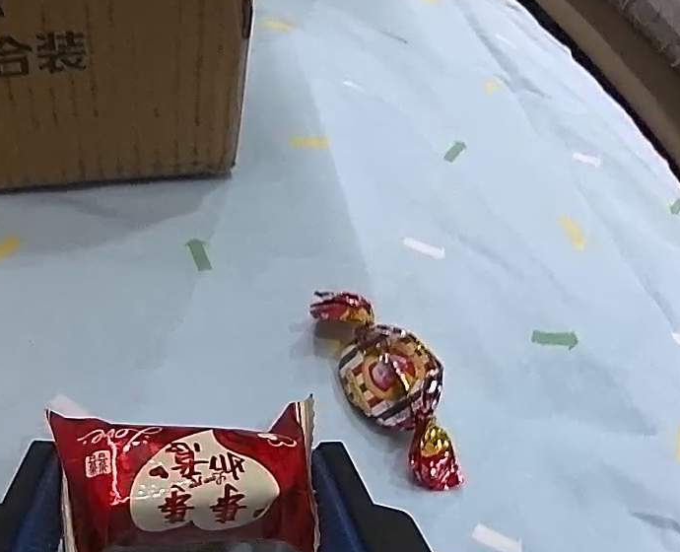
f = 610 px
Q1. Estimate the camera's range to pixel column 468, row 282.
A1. 0.194 meters

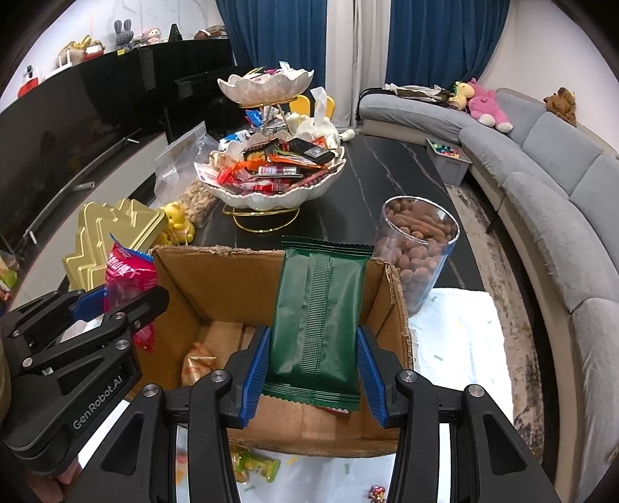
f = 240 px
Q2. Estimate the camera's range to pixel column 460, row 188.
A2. 1.325 meters

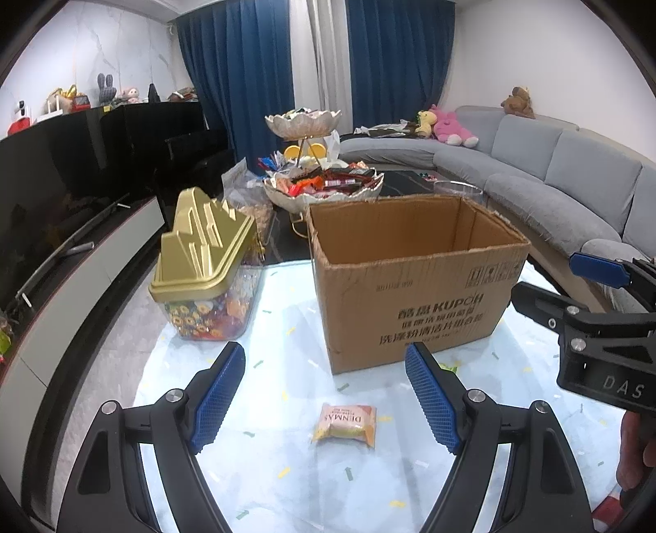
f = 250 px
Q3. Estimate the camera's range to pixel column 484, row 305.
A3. 0.245 meters

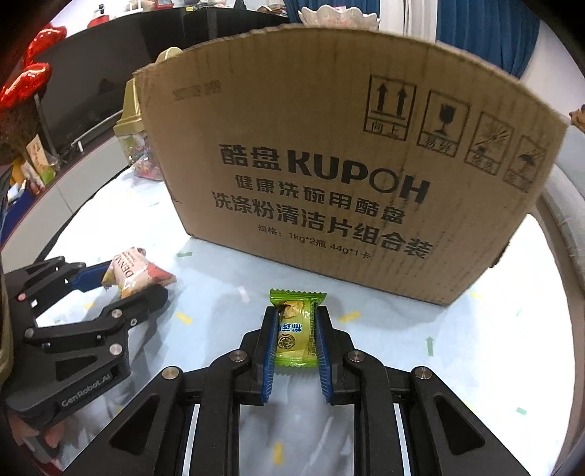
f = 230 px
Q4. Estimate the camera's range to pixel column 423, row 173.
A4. 0.078 meters

